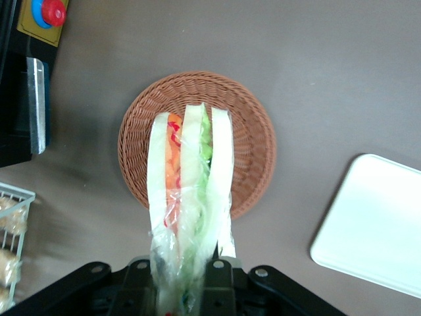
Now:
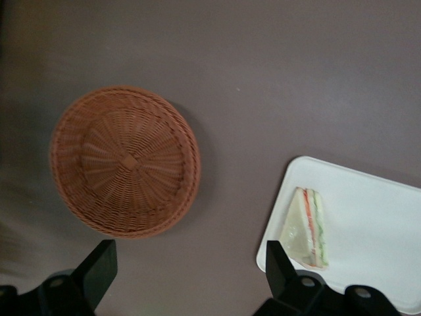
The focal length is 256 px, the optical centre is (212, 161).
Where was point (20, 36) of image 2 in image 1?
[91, 12]
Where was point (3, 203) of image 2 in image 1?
[55, 185]
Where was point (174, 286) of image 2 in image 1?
hidden
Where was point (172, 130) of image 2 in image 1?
[243, 120]
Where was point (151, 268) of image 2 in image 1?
hidden
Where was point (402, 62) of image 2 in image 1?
out of view
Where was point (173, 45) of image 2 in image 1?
[252, 34]
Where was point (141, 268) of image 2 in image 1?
hidden
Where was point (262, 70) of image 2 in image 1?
[338, 66]
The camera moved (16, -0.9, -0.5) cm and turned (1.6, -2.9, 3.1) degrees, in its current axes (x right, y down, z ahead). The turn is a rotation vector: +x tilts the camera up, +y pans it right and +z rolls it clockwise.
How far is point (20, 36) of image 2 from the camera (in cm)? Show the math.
Match in image 1: (91, 12)
Lens distortion: small
Without the rotation = (91, 12) rotated by (-1.6, 2.9, -3.1) degrees = (101, 31)
Shift in x = 101 - 20 = 81 px
Pixels from centre = 101 - 212 = -111 px
Depth = (focal length * move right - pixels from centre * move ahead) / shift = (256 * 16 - (-111) * (-0.5)) / 81 = (4096 - 55.5) / 81 = 4040.5 / 81 = 49.9 cm
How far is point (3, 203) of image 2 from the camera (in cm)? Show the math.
Match in image 1: (55, 185)
Lens distortion: small
Without the rotation = (55, 185) rotated by (-1.6, 2.9, -3.1) degrees = (73, 199)
Shift in x = 73 - 3 = 70 px
Pixels from centre = 73 - 212 = -139 px
Depth = (focal length * move right - pixels from centre * move ahead) / shift = (256 * 16 - (-139) * (-0.5)) / 70 = (4096 - 69.5) / 70 = 4026.5 / 70 = 57.5 cm
